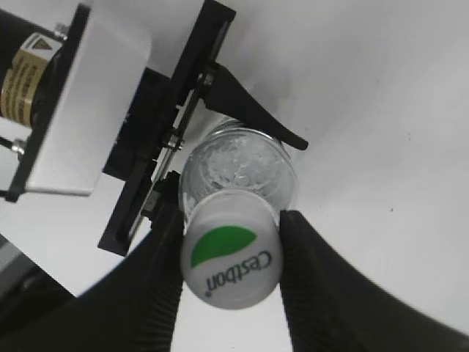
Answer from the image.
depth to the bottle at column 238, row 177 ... 7 inches
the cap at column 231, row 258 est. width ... 1 inch
